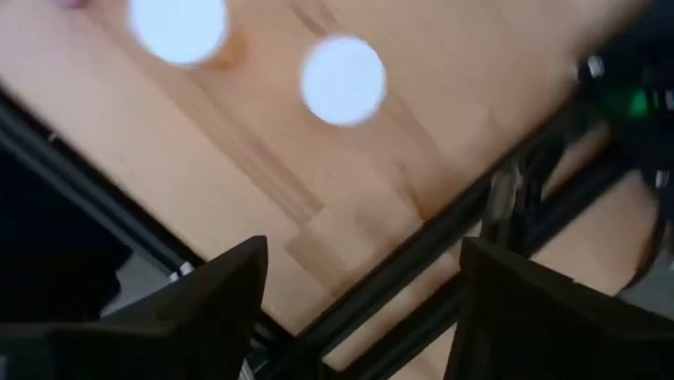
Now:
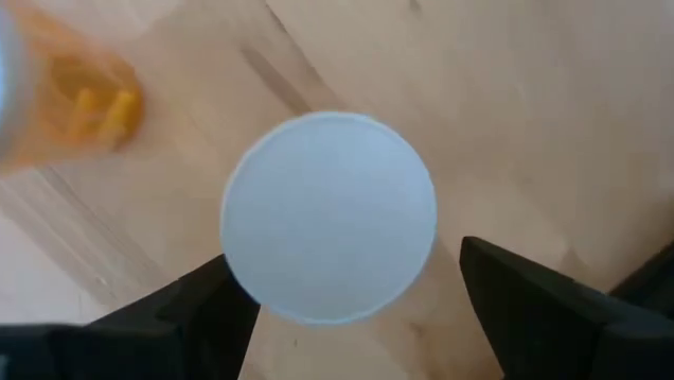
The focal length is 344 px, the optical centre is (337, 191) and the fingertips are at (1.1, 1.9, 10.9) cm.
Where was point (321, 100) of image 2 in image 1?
[333, 29]
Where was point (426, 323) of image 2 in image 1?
[405, 161]
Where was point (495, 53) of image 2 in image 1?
out of view
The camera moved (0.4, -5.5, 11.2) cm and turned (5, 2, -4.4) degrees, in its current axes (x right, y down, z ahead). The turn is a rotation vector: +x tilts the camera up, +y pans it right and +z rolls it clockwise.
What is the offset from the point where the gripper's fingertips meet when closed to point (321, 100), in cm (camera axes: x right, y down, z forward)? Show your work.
Same point in image 1: (333, 29)
Lens distortion: small
Corrected for the turn = (333, 29) rotated by (-5, -2, 4.4) degrees = (332, 64)
Disparity in y = 64 - 100 = -36 px
Pixels from centre = 64 - 191 = -127 px
Depth = (focal length * move down - pixels from centre * move ahead) / disparity = (344 * (-5.5) - (-127) * 11.2) / (-36) = (-1892 - (-1422.4)) / (-36) = -469.6 / (-36) = 13.0 cm
Right of the camera = (x - centre x) * depth / focal length = (321 - 337) * 13.0 / 344 = -0.6 cm
Down from the camera = (y - centre y) * depth / focal length = (100 - 191) * 13.0 / 344 = -3.4 cm
Offset = (right, down, depth) - fingertips = (-0.6, -3.4, 13.0) - (1.1, 1.9, 10.9) = (-1.7, -5.3, 2.1) cm
If I closed now, would that point be between the fingertips? no
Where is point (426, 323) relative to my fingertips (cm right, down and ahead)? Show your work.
Same point in image 1: (405, 161)
Lens distortion: small
Corrected for the turn = (405, 161) rotated by (-5, -2, 4.4) degrees = (393, 196)
Disparity in y = 196 - 323 = -127 px
Pixels from centre = 196 - 191 = 5 px
Depth = (focal length * move down - pixels from centre * move ahead) / disparity = (344 * (-5.5) - 5 * 11.2) / (-127) = (-1892 - 56) / (-127) = -1948 / (-127) = 15.3 cm
Right of the camera = (x - centre x) * depth / focal length = (426 - 337) * 15.3 / 344 = 4.0 cm
Down from the camera = (y - centre y) * depth / focal length = (323 - 191) * 15.3 / 344 = 5.9 cm
Offset = (right, down, depth) - fingertips = (4.0, 5.9, 15.3) - (1.1, 1.9, 10.9) = (2.9, 4.0, 4.4) cm
If I closed now, would that point be between the fingertips? no
